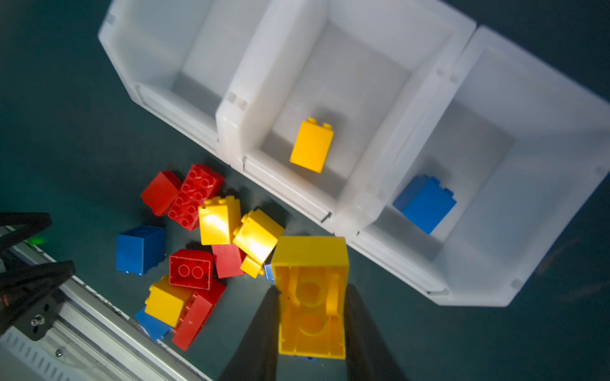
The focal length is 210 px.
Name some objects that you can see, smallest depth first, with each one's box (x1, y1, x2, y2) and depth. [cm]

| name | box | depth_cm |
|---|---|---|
| blue toy brick | [394, 175, 456, 234] | 19.8 |
| white plastic bin | [337, 28, 610, 306] | 20.5 |
| white plastic bin | [216, 0, 475, 232] | 22.4 |
| red toy brick | [180, 164, 224, 205] | 22.9 |
| white plastic bin | [98, 0, 270, 155] | 23.0 |
| blue toy brick | [116, 225, 165, 276] | 23.2 |
| red toy brick | [172, 279, 226, 351] | 23.2 |
| red toy brick | [168, 192, 199, 231] | 23.8 |
| red toy brick | [169, 249, 213, 290] | 24.0 |
| red toy brick | [212, 244, 246, 278] | 24.0 |
| red toy brick | [141, 171, 181, 217] | 24.0 |
| blue toy brick | [135, 307, 172, 341] | 25.4 |

